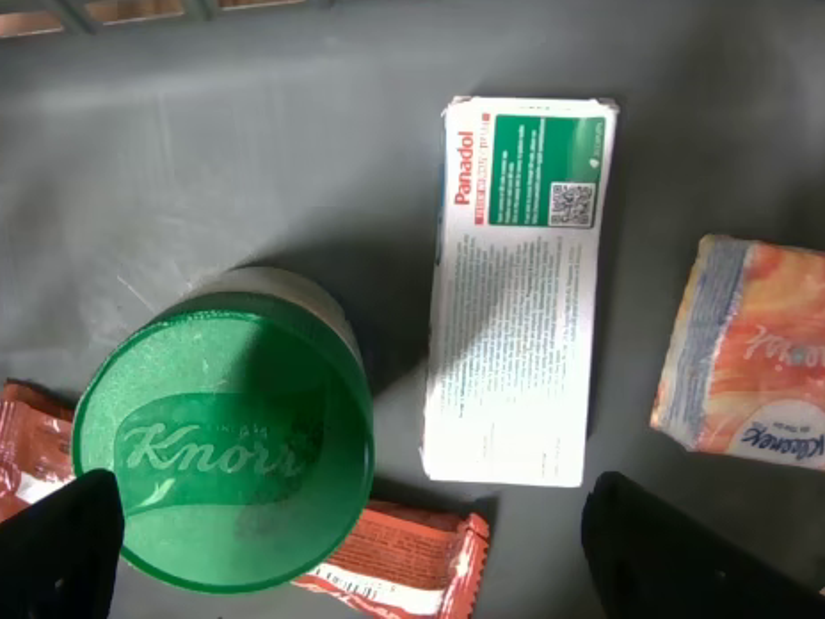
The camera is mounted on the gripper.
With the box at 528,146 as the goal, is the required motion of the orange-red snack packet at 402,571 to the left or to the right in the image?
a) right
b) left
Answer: a
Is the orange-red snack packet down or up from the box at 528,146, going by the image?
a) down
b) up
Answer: a
